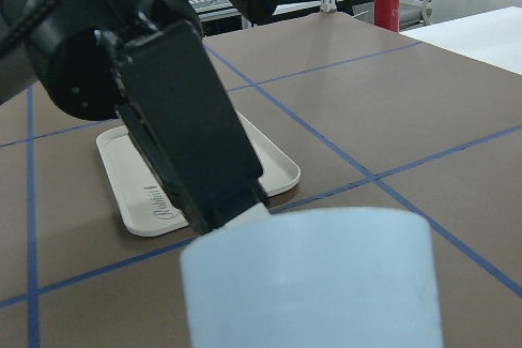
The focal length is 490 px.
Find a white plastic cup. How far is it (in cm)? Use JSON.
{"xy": [313, 304], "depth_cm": 11.5}
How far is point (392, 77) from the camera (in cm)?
90.6
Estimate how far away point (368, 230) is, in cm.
12.2
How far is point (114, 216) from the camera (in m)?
0.59
